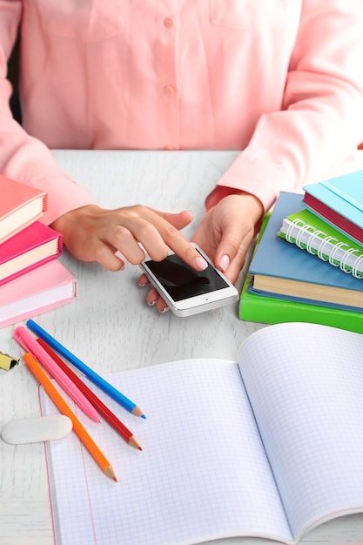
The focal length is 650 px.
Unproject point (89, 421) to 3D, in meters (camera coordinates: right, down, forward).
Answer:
(-0.09, 0.15, 0.63)

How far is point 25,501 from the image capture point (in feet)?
1.88

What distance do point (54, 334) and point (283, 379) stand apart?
0.88ft

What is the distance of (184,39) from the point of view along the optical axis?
111 cm

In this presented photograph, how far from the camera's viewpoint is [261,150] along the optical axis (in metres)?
1.05

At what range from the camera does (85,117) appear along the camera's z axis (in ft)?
3.98

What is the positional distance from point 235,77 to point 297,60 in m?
0.12

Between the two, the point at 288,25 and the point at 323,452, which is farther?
the point at 288,25

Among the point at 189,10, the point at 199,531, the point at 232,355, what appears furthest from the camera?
the point at 189,10

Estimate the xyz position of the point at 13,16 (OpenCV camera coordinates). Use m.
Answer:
(-0.30, -0.46, 1.17)

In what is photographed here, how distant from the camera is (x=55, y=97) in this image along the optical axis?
3.95 ft

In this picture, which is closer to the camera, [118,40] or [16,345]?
[16,345]

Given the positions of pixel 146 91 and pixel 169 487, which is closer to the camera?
pixel 169 487

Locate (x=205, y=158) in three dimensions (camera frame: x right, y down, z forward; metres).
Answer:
(0.04, -0.20, 1.12)

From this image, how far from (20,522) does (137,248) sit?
1.20ft

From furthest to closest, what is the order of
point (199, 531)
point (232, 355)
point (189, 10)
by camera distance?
point (189, 10) → point (232, 355) → point (199, 531)

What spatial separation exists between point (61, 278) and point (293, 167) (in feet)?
1.41

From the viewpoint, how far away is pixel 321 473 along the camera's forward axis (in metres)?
0.56

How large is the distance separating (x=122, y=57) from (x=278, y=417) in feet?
2.43

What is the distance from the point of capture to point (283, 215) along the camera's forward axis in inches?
34.1

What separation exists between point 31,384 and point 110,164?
0.52 meters

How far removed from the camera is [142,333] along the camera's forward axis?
762 mm

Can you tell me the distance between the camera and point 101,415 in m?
0.64
